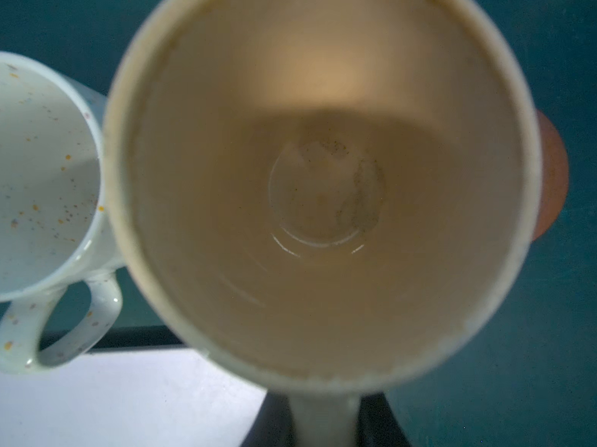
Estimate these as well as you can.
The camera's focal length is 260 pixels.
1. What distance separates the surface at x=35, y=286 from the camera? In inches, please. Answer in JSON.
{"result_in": 4.4}
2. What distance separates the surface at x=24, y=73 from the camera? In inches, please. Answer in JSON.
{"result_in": 4.2}
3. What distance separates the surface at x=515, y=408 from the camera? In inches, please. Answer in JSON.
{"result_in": 7.7}
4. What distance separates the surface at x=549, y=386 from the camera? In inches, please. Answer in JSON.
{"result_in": 7.6}
